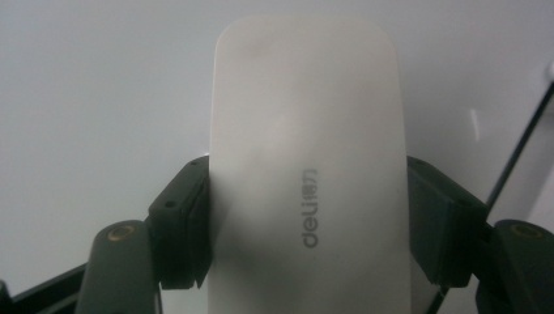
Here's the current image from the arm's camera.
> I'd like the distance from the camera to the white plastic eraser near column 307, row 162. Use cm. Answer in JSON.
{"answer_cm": 8.8}
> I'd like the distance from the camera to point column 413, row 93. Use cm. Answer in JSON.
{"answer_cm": 12.1}
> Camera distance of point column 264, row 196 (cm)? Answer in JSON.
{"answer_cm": 8.6}
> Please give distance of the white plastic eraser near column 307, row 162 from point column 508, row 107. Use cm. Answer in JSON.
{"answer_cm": 9.8}
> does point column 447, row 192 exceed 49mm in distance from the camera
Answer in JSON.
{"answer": true}
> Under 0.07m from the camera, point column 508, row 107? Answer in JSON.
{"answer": false}
